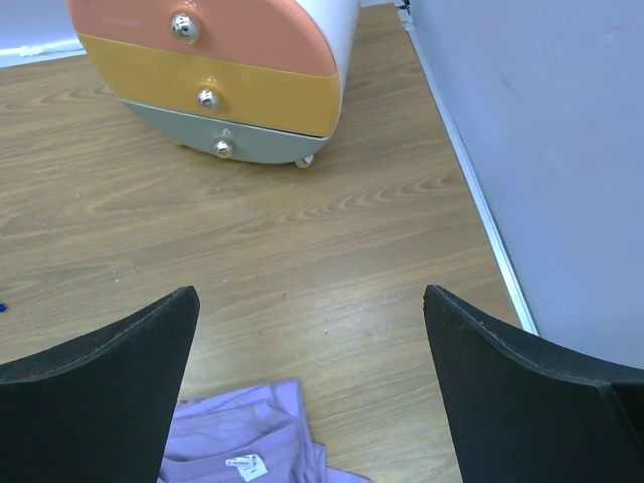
Operator: Checking alignment with the purple cloth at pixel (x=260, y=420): does the arm go left or right?
Robot: left
Operator: What advance is still needed to bring the fingertips level with the purple cloth? Measure in millimeters.
Robot: 30
